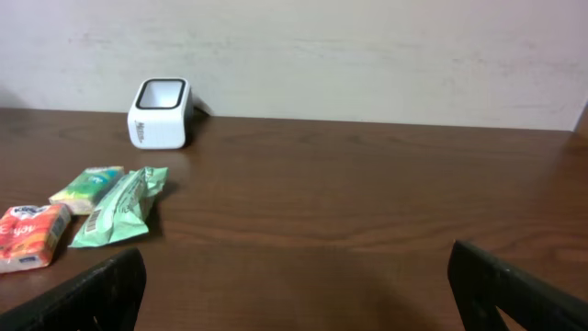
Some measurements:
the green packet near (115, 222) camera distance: 29.8 centimetres.
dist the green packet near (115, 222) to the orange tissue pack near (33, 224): 8.1 centimetres.
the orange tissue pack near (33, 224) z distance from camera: 29.6 centimetres.
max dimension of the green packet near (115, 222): 10.4 centimetres.
